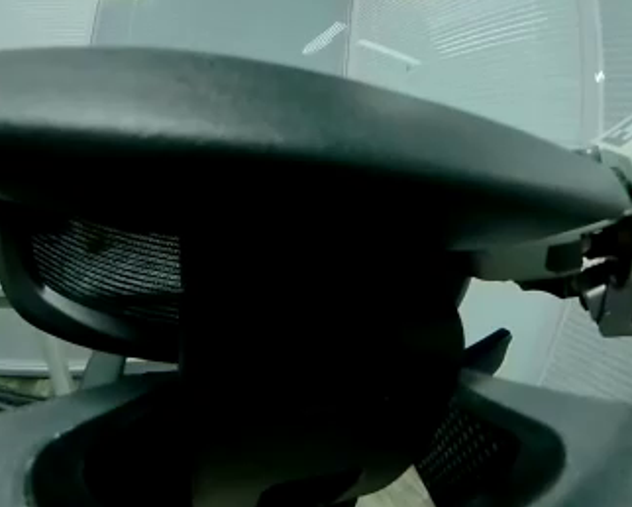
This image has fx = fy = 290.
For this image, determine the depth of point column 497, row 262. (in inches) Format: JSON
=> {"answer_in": 6.6}
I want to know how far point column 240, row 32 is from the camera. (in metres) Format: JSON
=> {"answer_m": 1.160}
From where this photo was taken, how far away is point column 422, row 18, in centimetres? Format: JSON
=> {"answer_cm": 94.5}
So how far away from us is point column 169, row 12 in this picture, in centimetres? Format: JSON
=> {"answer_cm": 99.4}
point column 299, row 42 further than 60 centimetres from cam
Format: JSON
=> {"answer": true}
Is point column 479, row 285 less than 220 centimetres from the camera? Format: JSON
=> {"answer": true}
